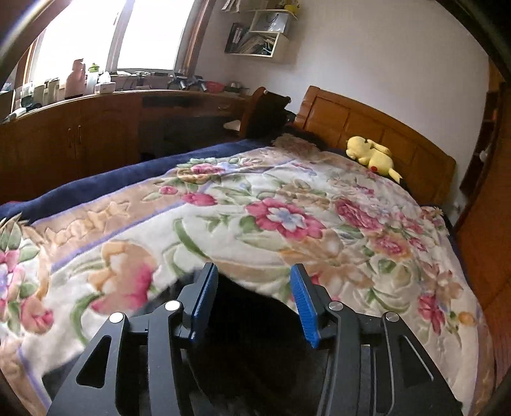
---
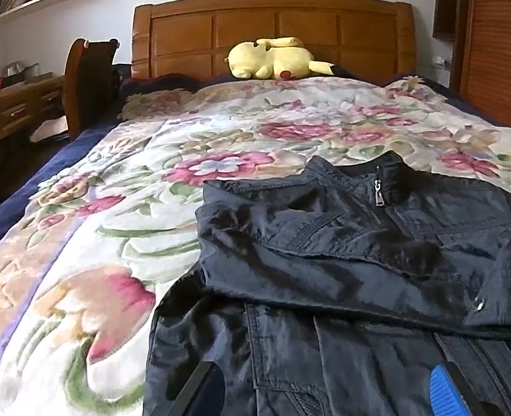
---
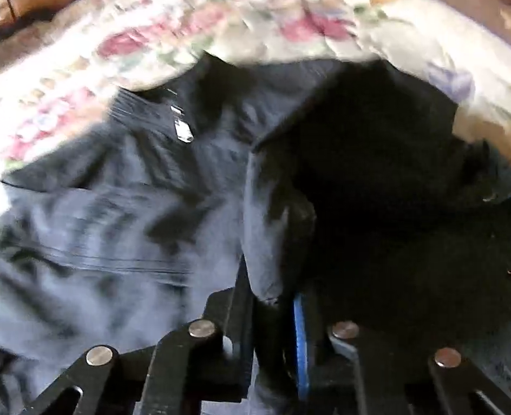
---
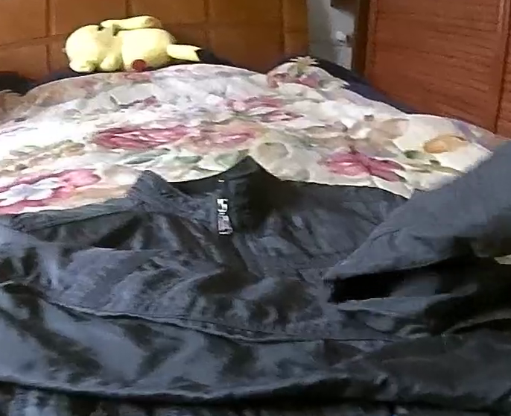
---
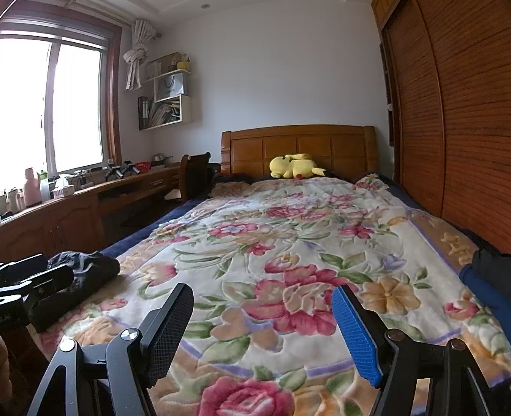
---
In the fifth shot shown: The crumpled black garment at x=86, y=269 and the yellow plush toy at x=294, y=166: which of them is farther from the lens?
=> the yellow plush toy
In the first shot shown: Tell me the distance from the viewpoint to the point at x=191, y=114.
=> 44.2 in
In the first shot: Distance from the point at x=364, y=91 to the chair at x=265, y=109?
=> 39.2 in
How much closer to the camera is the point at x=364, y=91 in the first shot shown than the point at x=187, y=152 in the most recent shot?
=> 45.2 in
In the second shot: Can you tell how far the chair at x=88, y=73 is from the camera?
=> 46.0 in
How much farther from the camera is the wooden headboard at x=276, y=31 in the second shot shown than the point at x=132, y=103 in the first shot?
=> 37.9 in
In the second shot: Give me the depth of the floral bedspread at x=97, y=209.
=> 23.2 in
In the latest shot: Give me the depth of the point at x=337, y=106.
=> 75.9 in
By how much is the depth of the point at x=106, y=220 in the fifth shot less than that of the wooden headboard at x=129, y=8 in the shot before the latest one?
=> 8.5 in
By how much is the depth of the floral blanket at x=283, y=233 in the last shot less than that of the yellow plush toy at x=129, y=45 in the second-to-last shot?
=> 22.6 in
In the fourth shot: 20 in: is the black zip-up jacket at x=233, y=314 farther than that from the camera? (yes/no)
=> no
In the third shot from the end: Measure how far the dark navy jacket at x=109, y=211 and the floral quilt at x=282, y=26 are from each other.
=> 18.4 in
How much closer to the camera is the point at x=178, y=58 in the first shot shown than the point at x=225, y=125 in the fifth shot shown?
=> 42.6 in
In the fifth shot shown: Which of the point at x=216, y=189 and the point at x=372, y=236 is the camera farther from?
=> the point at x=216, y=189
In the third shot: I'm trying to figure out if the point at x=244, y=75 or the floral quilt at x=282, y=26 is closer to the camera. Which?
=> the point at x=244, y=75
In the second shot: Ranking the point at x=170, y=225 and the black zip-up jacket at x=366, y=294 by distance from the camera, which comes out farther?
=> the point at x=170, y=225
